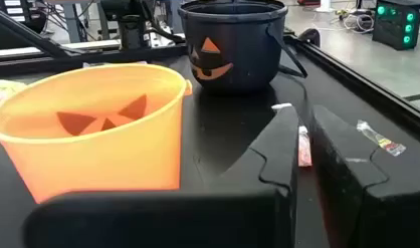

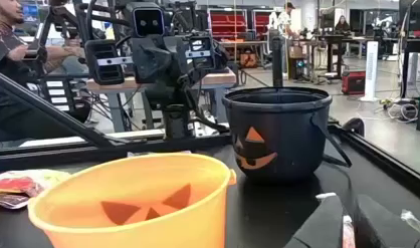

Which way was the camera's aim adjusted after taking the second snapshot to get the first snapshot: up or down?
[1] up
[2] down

2

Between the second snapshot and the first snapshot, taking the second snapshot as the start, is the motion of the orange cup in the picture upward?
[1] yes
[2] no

1

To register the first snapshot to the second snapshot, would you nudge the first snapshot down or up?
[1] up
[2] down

2

